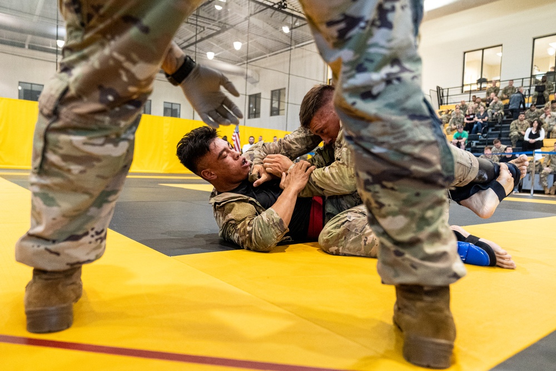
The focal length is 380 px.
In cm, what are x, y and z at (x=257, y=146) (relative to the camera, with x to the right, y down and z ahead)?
(-13, -25, 244)

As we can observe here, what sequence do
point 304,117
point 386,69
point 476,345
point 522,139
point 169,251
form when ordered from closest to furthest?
1. point 386,69
2. point 476,345
3. point 169,251
4. point 304,117
5. point 522,139

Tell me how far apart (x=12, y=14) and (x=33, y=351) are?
15.2 metres

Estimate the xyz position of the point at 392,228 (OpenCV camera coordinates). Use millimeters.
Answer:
(226, 85, 746)

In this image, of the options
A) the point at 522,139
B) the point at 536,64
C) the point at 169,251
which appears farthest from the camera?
the point at 536,64

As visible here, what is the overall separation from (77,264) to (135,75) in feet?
1.48

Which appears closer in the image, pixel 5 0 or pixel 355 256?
pixel 355 256

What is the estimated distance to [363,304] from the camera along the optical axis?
1.18 meters

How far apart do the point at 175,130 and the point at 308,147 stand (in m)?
10.7

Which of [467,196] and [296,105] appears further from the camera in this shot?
[296,105]

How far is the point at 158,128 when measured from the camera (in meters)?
12.1

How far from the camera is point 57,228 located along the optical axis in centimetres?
82

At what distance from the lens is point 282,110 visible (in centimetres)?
1817

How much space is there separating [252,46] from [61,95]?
18.3 m

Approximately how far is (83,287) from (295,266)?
808 millimetres

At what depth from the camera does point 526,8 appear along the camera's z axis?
14.3 metres

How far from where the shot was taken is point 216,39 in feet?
53.9

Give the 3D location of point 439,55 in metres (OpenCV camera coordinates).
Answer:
(7.11, -5.70, 16.62)

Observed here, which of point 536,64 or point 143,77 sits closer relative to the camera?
point 143,77

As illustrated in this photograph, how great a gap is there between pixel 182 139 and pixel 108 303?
47.7 inches

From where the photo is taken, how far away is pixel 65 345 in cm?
84

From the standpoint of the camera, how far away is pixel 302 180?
195cm

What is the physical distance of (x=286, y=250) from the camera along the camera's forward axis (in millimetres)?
1971
